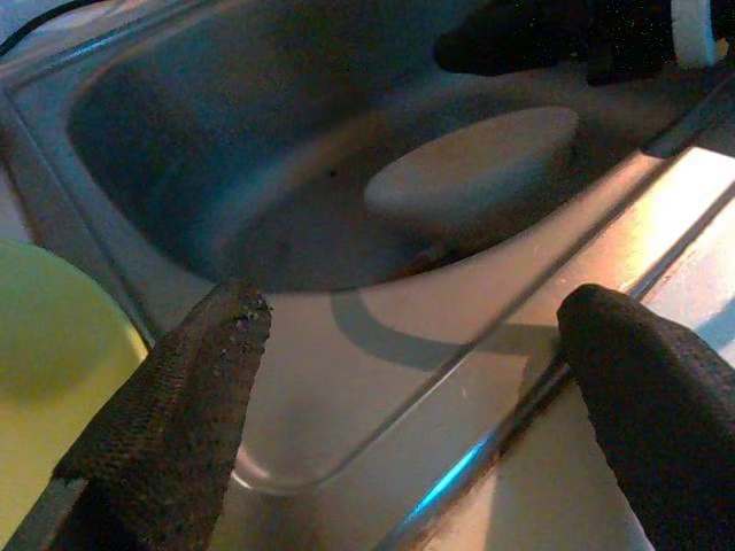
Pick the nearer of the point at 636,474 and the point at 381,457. point at 636,474
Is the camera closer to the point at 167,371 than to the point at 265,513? yes
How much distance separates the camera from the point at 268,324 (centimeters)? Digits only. 9.7
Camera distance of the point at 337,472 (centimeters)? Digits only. 10.0
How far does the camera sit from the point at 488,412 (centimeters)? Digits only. 10.1
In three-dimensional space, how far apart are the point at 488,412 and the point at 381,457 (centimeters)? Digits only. 2.5
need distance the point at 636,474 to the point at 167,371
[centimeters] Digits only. 7.5
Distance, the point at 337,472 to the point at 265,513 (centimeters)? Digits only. 1.7
